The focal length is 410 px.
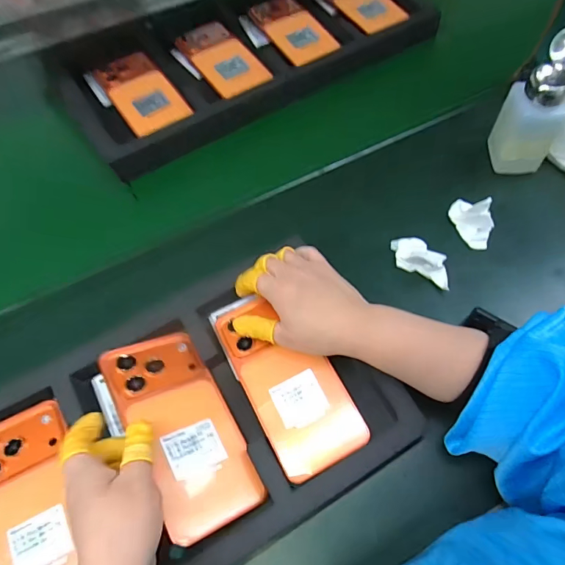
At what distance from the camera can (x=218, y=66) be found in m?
0.59

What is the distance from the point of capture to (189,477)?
309mm

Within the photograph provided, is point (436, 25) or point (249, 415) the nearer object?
point (249, 415)

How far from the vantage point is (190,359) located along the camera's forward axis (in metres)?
0.37

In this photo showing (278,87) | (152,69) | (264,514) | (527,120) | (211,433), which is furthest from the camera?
(152,69)

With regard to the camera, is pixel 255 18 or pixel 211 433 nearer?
pixel 211 433

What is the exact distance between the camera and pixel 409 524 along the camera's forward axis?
0.33m

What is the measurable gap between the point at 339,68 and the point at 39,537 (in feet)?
1.91

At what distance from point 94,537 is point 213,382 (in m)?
0.14

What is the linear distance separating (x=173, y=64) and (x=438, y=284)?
0.47m

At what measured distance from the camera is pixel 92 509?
26.0 centimetres

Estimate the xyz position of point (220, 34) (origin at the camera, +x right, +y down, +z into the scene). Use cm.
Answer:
(-7.6, -33.6, 62.1)

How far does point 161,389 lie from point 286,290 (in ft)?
0.43

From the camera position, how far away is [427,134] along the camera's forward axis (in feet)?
1.60

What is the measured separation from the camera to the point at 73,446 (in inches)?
12.23

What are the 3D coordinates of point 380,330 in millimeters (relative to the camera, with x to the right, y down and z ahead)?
(78, 38, 305)

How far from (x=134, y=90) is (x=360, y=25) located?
0.32 metres

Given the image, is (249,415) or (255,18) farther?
(255,18)

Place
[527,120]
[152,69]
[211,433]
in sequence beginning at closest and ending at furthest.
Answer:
[211,433], [527,120], [152,69]

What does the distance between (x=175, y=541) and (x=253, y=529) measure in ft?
0.17

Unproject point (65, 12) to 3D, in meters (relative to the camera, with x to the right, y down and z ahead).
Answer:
(-0.311, -0.395, 0.719)

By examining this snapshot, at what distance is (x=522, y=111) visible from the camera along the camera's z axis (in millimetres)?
395

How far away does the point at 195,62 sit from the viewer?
1.972 feet
